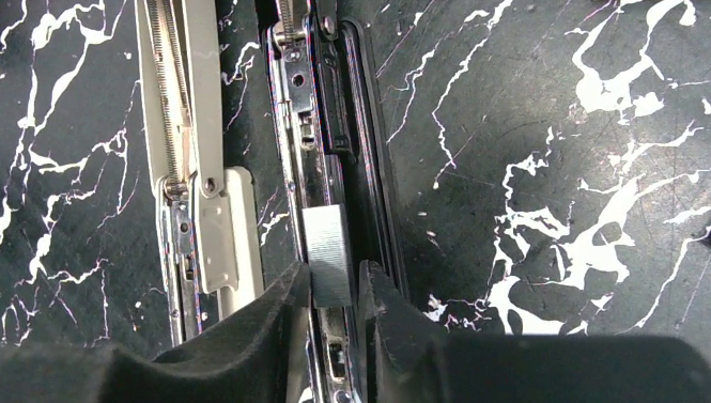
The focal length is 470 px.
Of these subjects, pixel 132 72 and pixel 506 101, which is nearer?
pixel 506 101

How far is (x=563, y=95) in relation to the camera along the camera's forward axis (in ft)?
0.490

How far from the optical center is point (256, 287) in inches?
7.67

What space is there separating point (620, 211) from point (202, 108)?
150 mm

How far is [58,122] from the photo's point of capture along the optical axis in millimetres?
236

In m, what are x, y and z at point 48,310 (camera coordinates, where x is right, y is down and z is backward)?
(-0.172, 0.061, -0.255)

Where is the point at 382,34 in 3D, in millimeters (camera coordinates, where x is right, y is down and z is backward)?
(10, -60, -170)

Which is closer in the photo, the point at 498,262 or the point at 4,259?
the point at 498,262

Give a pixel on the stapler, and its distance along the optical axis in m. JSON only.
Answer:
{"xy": [315, 95], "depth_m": 0.147}

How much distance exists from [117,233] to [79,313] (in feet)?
0.183

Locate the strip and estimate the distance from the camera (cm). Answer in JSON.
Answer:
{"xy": [329, 249], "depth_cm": 15.0}

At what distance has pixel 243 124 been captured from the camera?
0.640 ft

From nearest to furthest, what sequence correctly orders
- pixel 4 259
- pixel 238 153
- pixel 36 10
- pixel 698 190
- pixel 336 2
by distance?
1. pixel 698 190
2. pixel 336 2
3. pixel 238 153
4. pixel 36 10
5. pixel 4 259

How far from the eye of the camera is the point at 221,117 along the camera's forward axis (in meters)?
0.186

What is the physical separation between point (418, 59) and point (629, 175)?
0.079 m

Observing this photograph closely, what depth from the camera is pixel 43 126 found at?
9.46 inches

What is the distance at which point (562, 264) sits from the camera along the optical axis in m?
0.154

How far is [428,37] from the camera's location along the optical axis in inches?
6.44

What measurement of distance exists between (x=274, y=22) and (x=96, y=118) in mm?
122
